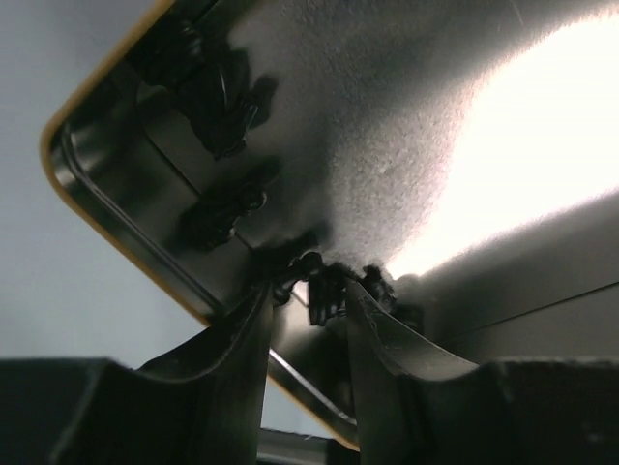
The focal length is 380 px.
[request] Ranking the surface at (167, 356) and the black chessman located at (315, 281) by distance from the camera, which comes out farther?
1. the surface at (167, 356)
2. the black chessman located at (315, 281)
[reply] 2
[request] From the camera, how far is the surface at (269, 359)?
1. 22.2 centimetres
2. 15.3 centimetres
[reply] 2
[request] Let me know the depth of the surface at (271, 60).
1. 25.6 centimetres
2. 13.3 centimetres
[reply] 2
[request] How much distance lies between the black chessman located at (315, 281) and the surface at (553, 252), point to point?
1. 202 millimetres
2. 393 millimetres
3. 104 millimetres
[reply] 3
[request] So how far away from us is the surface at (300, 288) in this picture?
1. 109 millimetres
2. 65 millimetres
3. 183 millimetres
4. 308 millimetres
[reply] 3
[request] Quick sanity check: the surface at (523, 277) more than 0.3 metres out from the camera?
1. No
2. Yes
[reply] 1
